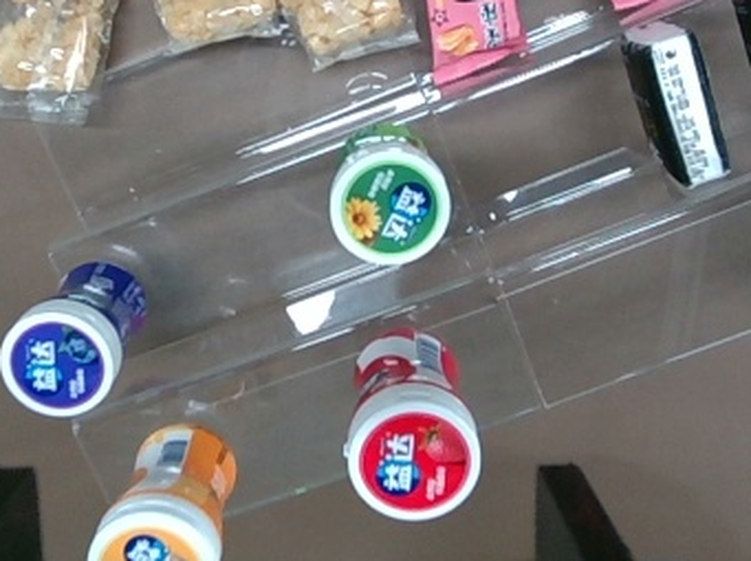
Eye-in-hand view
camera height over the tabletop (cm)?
roughly 54.4 centimeters
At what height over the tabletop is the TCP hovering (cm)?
roughly 40.4 centimeters
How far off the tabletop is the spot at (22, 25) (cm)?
roughly 3.4 centimeters
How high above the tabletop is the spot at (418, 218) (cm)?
roughly 16.8 centimeters
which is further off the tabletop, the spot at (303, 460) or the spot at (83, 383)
the spot at (83, 383)
